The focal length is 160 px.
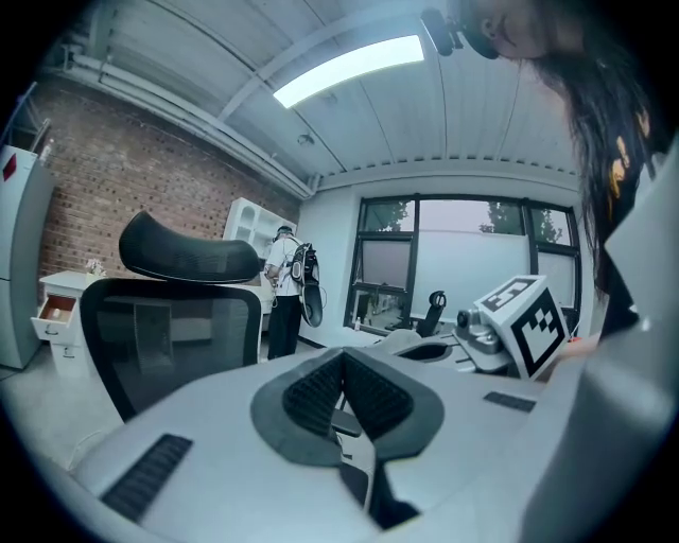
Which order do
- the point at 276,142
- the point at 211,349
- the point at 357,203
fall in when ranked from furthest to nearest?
the point at 357,203 → the point at 276,142 → the point at 211,349

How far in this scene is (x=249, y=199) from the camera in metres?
1.968

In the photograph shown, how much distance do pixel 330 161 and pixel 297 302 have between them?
6.772ft

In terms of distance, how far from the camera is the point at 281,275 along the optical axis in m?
1.524

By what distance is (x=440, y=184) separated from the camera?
179.6 centimetres

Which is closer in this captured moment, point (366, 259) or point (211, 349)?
point (211, 349)

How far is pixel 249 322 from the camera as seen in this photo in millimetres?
513

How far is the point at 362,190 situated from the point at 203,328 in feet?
8.329

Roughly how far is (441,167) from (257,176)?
2.536 m

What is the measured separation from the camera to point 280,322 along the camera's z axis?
4.884ft

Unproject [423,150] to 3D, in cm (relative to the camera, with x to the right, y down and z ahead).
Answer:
(105.7, -148.2, 159.3)

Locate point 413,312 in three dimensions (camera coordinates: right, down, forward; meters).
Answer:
(1.002, 0.596, 2.014)

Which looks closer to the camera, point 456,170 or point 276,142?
point 456,170

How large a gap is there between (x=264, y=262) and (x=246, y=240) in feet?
1.559

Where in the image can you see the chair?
(171, 317)

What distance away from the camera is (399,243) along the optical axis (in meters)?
2.227

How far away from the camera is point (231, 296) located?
1.555ft

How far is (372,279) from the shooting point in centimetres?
239.0
